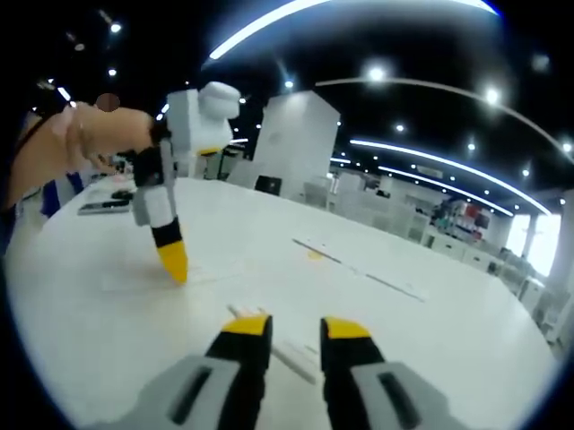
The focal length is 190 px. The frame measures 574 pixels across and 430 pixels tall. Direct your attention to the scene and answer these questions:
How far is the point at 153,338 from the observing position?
0.099 meters

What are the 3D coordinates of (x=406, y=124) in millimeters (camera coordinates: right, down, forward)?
(2440, -2258, 3044)

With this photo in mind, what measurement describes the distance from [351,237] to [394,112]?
377.8 cm

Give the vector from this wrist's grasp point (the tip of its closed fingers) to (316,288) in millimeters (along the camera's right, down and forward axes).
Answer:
(19, 24, 112)

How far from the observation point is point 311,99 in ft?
8.814

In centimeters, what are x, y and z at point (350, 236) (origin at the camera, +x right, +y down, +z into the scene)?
(17.4, 2.4, 55.6)

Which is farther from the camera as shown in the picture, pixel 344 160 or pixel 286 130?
pixel 344 160

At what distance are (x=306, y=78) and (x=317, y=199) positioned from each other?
220.7 centimetres

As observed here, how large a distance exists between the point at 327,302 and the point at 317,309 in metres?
0.023

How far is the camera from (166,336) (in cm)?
10.7

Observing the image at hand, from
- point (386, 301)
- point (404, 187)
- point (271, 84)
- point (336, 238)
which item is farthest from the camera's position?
point (404, 187)

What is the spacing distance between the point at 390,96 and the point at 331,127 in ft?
4.486

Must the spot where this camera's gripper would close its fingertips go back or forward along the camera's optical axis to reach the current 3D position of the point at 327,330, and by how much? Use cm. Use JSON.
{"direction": "back", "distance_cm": 3.3}

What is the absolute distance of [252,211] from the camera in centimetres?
61.0

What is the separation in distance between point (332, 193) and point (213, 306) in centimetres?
251.8

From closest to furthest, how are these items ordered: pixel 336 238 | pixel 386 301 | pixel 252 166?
pixel 386 301
pixel 336 238
pixel 252 166

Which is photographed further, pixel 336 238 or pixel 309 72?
pixel 309 72

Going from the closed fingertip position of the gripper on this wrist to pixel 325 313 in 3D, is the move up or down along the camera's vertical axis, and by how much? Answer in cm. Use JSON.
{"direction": "down", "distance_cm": 3.8}

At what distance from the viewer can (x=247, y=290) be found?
0.203 m

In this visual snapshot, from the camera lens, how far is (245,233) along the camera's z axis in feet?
1.291

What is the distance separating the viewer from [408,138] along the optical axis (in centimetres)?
357.1

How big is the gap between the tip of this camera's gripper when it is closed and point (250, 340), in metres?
0.058

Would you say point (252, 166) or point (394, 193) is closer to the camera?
point (252, 166)

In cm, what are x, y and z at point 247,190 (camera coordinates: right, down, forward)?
(-30.7, -26.1, 122.5)

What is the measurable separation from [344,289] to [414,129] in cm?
449.1

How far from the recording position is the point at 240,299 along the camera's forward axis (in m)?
0.185

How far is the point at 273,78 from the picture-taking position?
2606 mm
